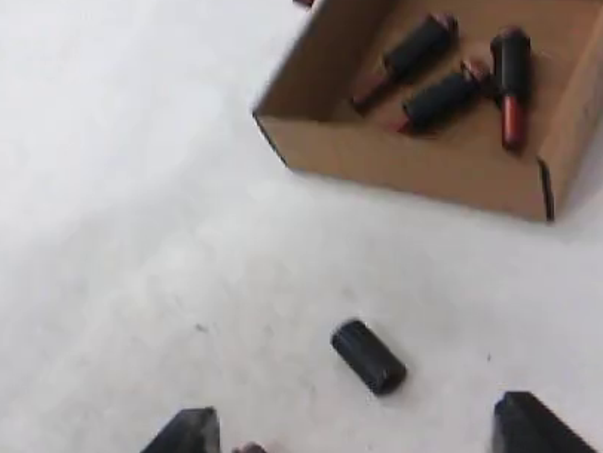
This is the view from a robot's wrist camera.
Q: I want to know how far the point at (495, 306) is from the camera.
A: 31.5 centimetres
Q: How far away from the viewer does the point at (248, 385) sit?
A: 33.8 centimetres
Q: Depth reading at the point at (544, 392)?
A: 28.7 centimetres
Q: From where the camera stands, is the point at (602, 360) or the point at (591, 138) closer?
A: the point at (602, 360)
Q: What distance separates the point at (193, 279) from the camera?
A: 38.5 centimetres
Q: From the camera, how far is the point at (152, 196)?
A: 43.3 centimetres
